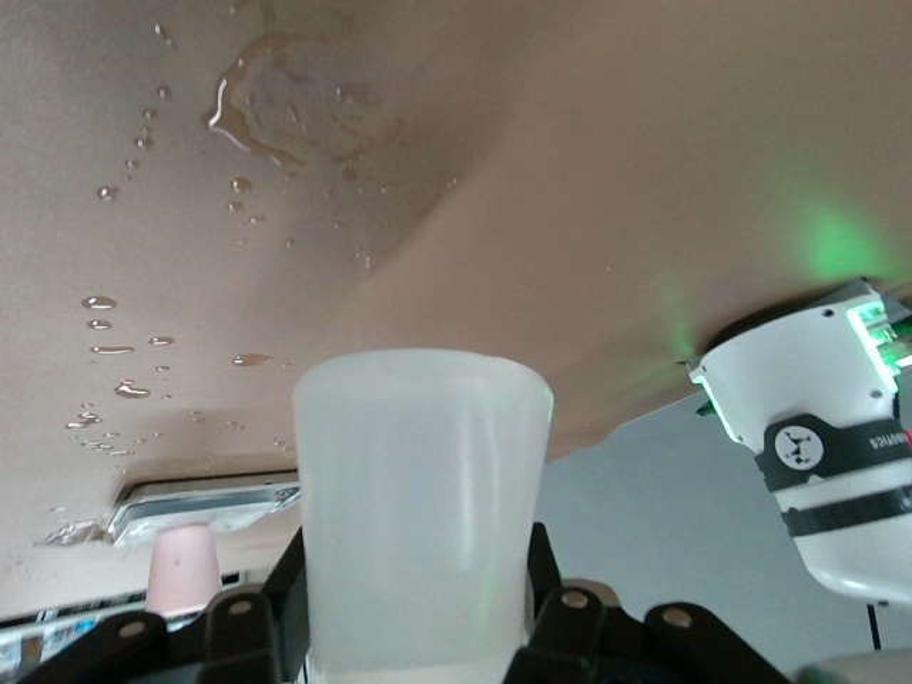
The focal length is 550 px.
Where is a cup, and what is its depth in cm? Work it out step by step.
Pixel: (422, 442)
Opposite edges: (302, 516), (532, 516)
Size in pixels = 532 - 302 = 230 px
Actual size: about 5.6 cm
Distance = focal length * actual size / size in pixels = 550 * 5.6 / 230 = 13.4 cm
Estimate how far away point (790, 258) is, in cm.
40.0
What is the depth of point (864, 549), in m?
0.434
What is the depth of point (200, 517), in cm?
58.2
